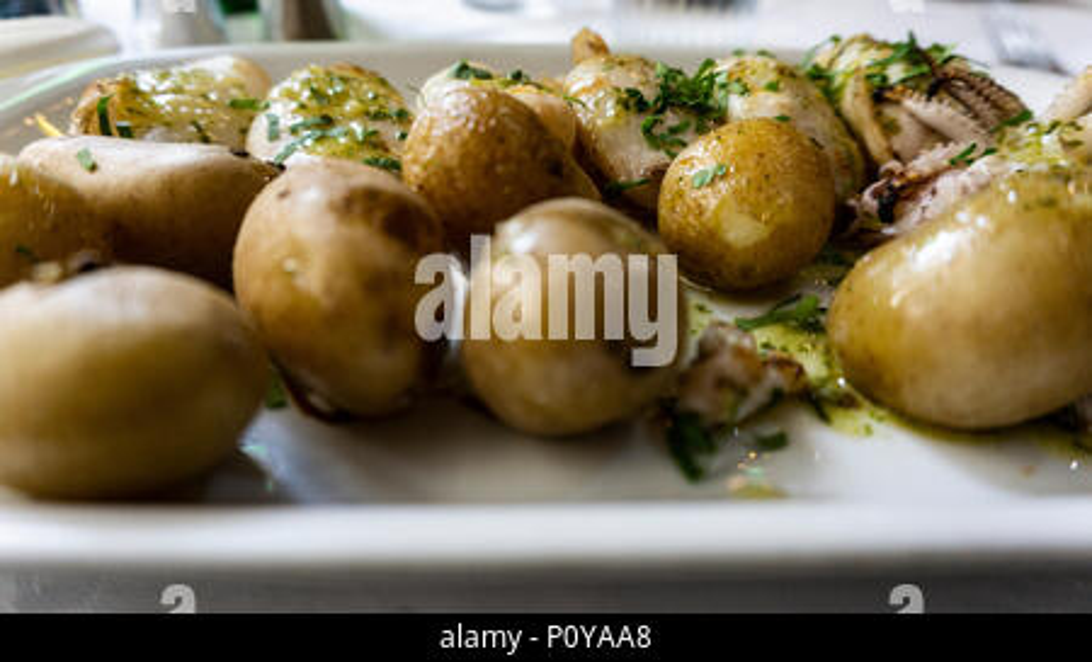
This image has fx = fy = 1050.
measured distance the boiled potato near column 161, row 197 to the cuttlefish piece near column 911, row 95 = 212 millimeters
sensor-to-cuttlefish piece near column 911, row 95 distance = 311 millimeters
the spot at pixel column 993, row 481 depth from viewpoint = 225 millimeters
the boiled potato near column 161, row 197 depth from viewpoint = 242 millimeters
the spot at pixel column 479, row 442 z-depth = 227 millimeters
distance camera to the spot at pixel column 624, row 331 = 211 millimeters
